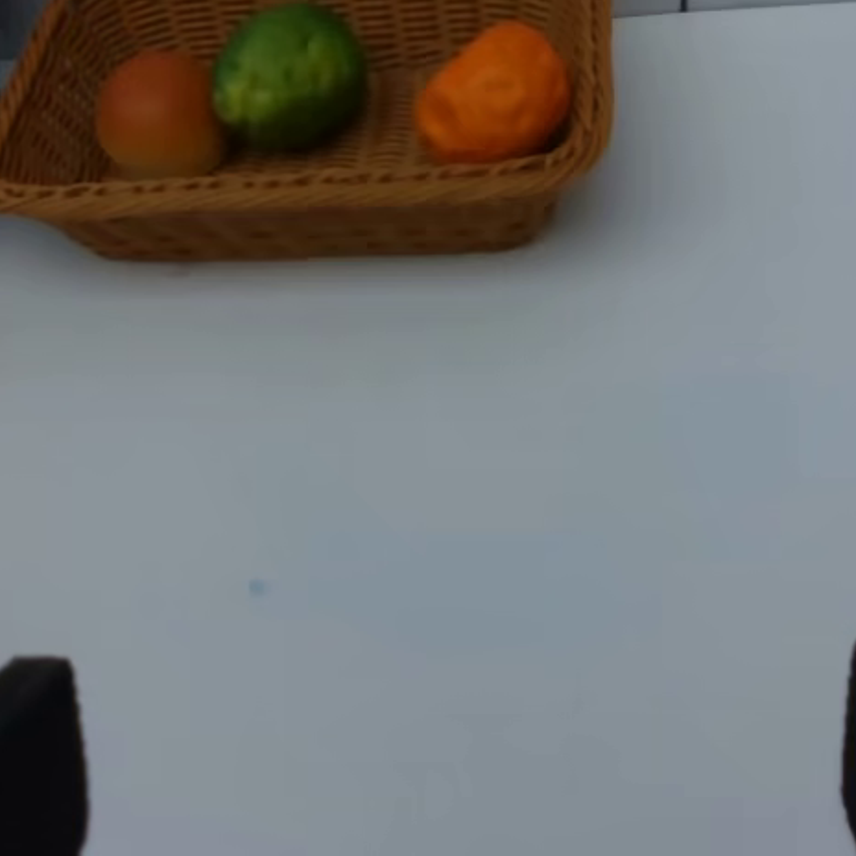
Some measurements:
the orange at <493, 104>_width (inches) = 2.9
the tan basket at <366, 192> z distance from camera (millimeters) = 481
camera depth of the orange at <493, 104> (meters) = 0.496
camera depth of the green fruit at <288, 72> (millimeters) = 553
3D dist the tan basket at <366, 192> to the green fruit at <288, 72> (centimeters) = 11.1
